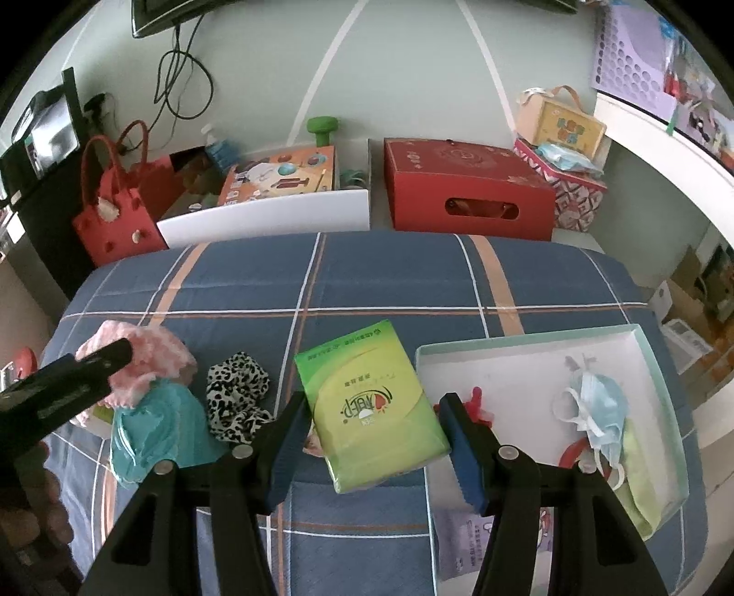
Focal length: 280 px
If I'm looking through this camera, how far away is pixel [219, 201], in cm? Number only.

45.7

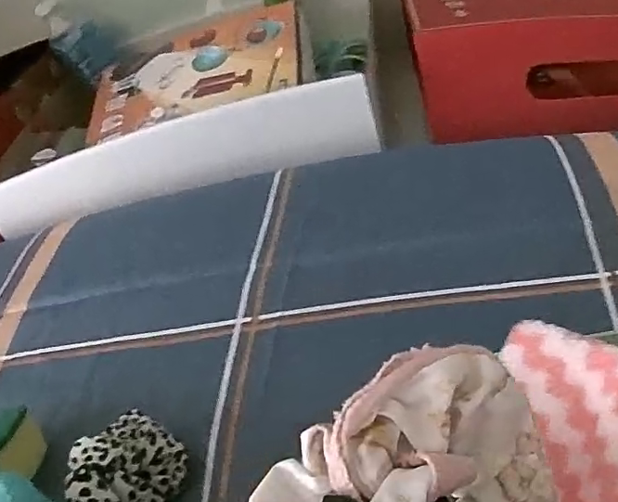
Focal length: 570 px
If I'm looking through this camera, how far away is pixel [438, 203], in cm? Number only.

35.2

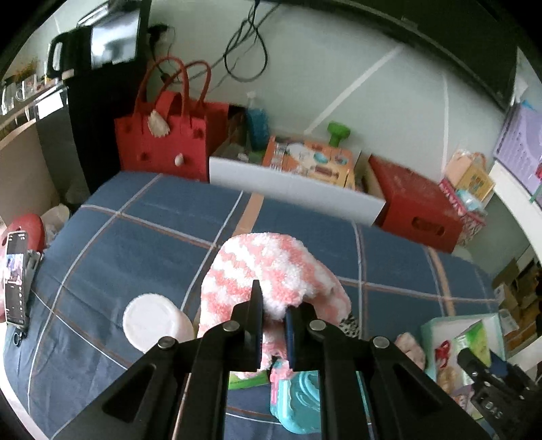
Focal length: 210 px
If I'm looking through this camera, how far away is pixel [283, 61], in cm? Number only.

47.9

